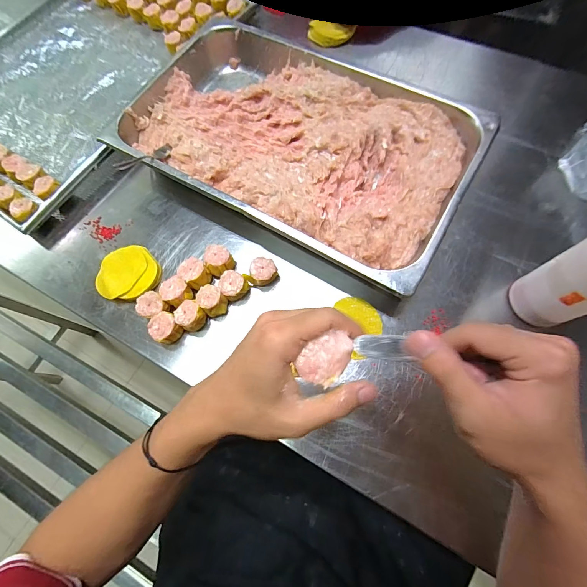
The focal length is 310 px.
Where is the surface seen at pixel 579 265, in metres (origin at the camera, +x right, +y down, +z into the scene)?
(0.296, -0.029, 0.318)

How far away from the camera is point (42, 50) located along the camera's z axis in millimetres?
638

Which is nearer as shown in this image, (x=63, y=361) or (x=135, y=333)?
(x=135, y=333)

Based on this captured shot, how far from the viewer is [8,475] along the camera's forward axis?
591 millimetres

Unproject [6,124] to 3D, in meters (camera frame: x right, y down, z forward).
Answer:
(-0.541, -0.318, 0.581)

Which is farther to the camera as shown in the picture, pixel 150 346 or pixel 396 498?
pixel 150 346

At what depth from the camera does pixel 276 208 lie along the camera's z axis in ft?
1.432

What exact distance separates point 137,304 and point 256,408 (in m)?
0.284

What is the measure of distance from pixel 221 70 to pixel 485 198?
0.527 m

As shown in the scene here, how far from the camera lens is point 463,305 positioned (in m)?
0.427

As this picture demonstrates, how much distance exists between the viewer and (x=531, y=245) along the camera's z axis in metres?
0.454

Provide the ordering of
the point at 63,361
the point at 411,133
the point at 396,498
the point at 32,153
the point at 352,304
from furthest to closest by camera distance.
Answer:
the point at 63,361
the point at 32,153
the point at 411,133
the point at 352,304
the point at 396,498

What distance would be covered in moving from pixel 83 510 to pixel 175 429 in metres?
0.119

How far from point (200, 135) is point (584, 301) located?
54.8 centimetres

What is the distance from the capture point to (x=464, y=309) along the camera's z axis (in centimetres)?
42.6

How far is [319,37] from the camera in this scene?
0.613 metres

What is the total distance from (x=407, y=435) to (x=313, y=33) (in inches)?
29.19

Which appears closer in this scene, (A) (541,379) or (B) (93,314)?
(A) (541,379)

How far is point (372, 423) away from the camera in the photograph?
378 millimetres

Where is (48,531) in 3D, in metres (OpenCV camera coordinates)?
(-0.206, 0.200, 0.258)

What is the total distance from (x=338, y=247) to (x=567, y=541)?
32.6 centimetres

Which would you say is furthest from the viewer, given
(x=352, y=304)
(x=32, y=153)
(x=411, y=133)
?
(x=32, y=153)

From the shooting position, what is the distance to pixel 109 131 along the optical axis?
0.485 m
